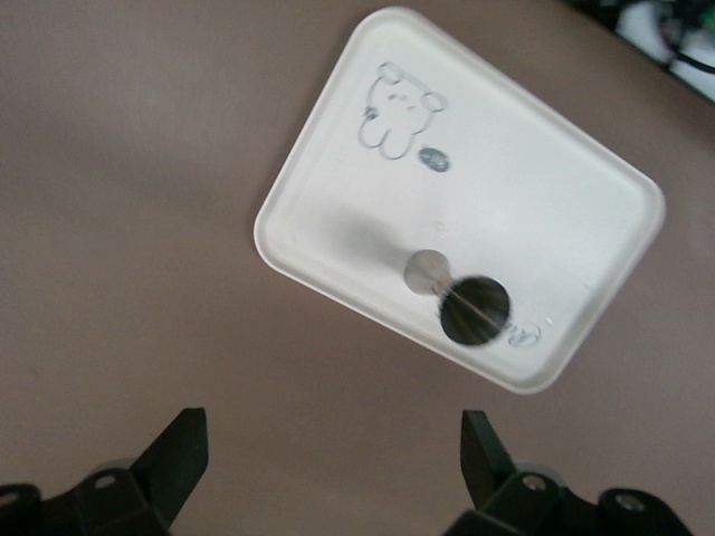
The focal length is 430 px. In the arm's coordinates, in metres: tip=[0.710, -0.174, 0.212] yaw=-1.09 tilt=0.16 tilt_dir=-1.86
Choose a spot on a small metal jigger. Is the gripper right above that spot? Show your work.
Small metal jigger: at (475, 306)
Going straight down, the gripper lands at: (320, 296)
Error right in the picture ≈ 0.092 m
Error up in the picture ≈ 0.020 m, after correcting for the viewing angle (in raw pixels, the point is below the landing spot)
Picture right, in the arm's axes = (cos(yaw), sin(yaw)) = (cos(-1.09), sin(-1.09)) = (0.462, -0.887)
Picture up, in the arm's axes = (-sin(yaw), cos(yaw)) = (0.887, 0.462)
Move = error right × picture right + error up × picture up = 0.092 × (0.462, -0.887) + 0.020 × (0.887, 0.462) = (0.060, -0.072) m
Target = tip + move = (0.710, -0.174) + (0.060, -0.072) = (0.770, -0.246) m
Length of the move = √(0.060² + (-0.072)²) = 0.094 m
Lined up (within 0.02 m)? 0.094 ≥ 0.02, so no
